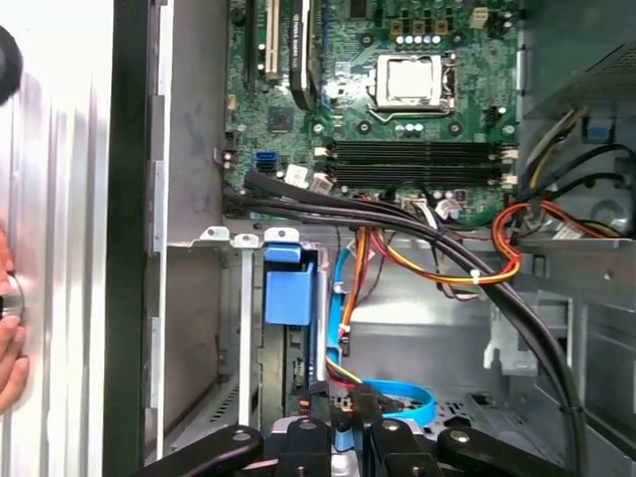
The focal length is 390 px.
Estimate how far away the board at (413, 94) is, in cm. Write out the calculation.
Real span ≈ 24.5 cm
Opposite edges: (228, 94), (517, 94)
Span in the image = 517 - 228 = 289 px
Depth = focal length × real span / span in the image = 390 × 24.5 / 289 = 33.1 cm
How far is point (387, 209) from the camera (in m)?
0.274
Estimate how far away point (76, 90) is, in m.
0.377
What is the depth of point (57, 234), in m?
0.380
